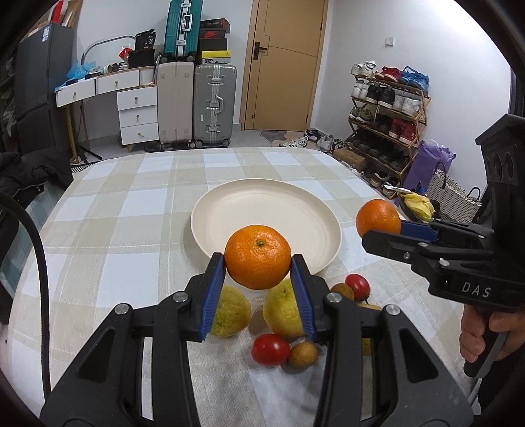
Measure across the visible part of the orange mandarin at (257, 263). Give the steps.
Actual span: about 4.1 cm
Edges: (257, 224), (257, 289)
Span in pixels = 289 - 224 = 65 px
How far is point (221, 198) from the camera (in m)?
0.353
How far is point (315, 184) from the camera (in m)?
0.462
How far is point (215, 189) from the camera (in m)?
0.346
